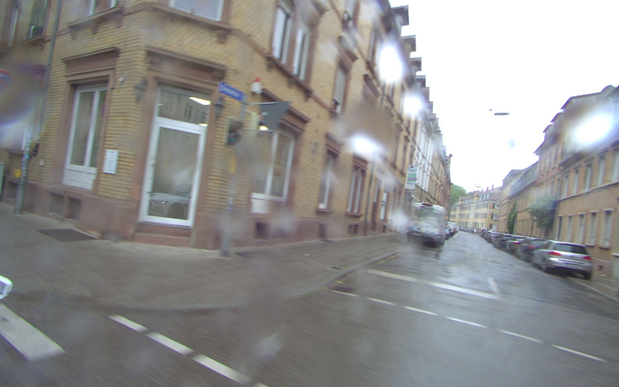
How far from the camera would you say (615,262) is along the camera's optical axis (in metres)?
15.8

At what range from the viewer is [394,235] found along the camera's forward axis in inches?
908

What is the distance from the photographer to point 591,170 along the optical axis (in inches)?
855

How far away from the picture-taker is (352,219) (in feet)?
52.5

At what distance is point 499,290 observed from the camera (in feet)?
27.0

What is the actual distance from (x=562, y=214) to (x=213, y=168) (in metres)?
29.6

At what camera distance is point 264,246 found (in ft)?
29.5

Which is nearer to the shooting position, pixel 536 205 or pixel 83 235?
pixel 83 235

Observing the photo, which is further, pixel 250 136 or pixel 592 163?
pixel 592 163

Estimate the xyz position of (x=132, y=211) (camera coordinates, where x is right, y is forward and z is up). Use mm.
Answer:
(-3756, 6701, -190)

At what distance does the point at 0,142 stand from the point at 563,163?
114ft

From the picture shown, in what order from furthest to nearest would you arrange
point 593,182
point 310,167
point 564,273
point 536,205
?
1. point 536,205
2. point 593,182
3. point 564,273
4. point 310,167

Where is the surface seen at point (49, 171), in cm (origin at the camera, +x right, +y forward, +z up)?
(-693, 844, 78)

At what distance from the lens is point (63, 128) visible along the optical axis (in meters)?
8.32

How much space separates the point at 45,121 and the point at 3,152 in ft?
10.9

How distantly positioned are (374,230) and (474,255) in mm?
5751

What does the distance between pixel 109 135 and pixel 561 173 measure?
33.8m

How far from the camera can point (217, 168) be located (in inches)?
284

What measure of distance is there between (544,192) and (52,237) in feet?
133

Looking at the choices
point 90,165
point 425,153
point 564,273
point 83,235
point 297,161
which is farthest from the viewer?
point 425,153

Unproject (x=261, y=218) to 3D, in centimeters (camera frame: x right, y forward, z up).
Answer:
(-134, 873, -42)

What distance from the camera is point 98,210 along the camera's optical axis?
682 cm

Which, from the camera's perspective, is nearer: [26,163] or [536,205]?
[26,163]
